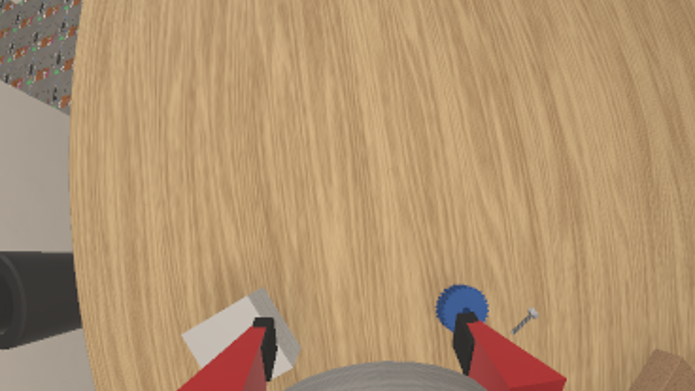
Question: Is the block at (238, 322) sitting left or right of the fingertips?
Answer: left

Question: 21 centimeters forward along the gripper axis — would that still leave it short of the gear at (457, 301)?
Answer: No.

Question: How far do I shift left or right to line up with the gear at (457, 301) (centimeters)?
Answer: 6.9 to the right

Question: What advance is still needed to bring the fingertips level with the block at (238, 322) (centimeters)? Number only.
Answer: 6.1

